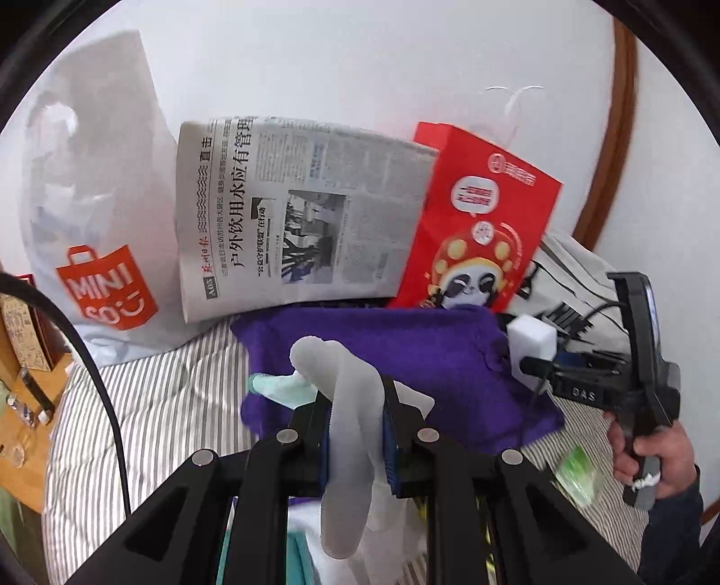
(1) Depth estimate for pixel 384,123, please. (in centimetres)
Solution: 30.3 cm from the camera.
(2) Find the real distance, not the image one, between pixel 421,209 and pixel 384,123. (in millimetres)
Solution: About 133 mm apart.
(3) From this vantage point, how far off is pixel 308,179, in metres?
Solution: 0.251 m.
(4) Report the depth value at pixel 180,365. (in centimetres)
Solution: It's roughly 26.2 cm from the lens.
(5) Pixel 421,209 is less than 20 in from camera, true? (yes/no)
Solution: yes
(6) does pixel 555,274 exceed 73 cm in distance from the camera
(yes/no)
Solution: no
